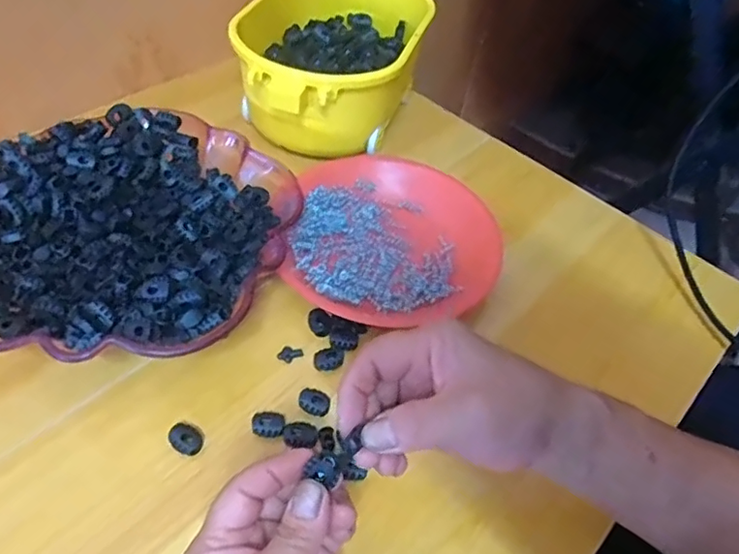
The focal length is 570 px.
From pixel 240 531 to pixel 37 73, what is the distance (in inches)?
19.05

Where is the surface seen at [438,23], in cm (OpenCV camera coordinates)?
(13.1, -48.3, 108.1)

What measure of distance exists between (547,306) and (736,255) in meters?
1.071

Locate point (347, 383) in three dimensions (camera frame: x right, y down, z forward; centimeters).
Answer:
(-1.1, 5.3, 28.2)

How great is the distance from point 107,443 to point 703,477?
354 millimetres

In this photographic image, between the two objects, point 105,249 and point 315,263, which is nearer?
point 105,249

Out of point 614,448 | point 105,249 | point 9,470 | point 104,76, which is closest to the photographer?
point 614,448

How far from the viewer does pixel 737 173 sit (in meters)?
1.219

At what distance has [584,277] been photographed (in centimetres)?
50.2

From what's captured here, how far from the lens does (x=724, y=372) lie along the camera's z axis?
1.492 feet

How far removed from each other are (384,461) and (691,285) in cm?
35.2

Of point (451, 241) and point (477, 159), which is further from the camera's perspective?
point (477, 159)

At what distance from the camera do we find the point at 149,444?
372 mm

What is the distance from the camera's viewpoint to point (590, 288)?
498 millimetres

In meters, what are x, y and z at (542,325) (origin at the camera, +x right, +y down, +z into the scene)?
(0.154, 0.043, 0.504)

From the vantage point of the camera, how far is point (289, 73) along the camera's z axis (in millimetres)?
478

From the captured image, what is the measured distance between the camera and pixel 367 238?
49.4cm

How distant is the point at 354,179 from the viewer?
541mm

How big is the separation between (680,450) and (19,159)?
19.08 inches

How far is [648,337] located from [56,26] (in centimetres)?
60.3

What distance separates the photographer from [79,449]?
0.363 metres

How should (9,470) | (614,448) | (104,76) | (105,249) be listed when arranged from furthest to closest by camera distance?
(104,76) → (105,249) → (9,470) → (614,448)

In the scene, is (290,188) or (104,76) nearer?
(290,188)
